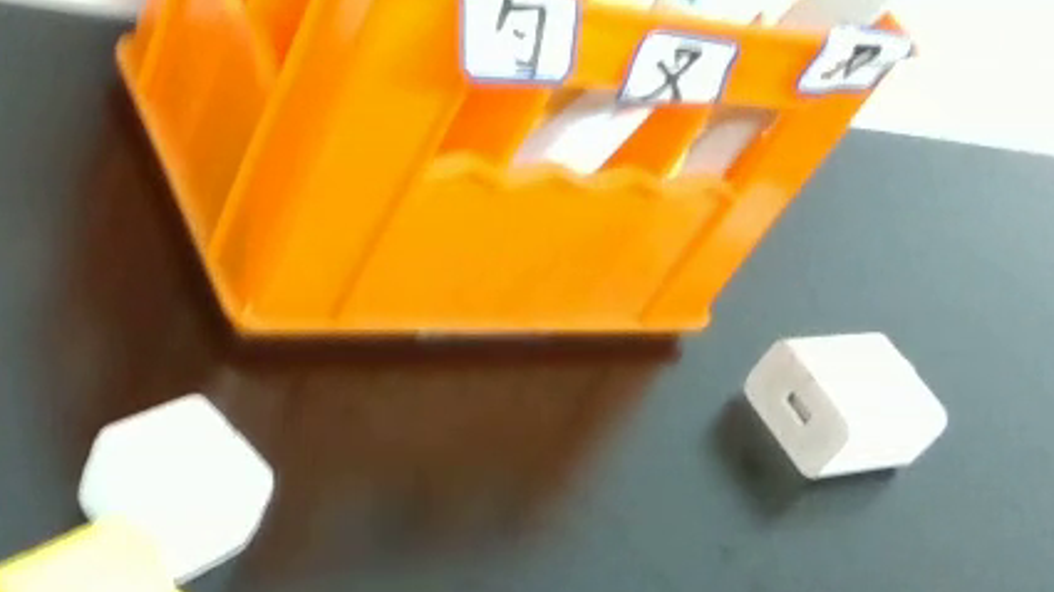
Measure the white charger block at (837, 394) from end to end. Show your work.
Real size ≈ 5.9 cm
Edges: (796, 338), (892, 467)
Size in the image = √((892 − 796)² + (467 − 338)²) = 161 px
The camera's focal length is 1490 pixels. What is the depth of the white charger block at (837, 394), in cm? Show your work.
Depth = focal length × real size / size in the image = 1490 × 5.9 / 161 = 54.6 cm
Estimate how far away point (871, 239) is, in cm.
71.4
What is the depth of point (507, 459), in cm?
49.3
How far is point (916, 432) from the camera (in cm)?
55.5
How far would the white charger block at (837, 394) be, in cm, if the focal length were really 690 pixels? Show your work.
Depth = focal length × real size / size in the image = 690 × 5.9 / 161 = 25.3 cm
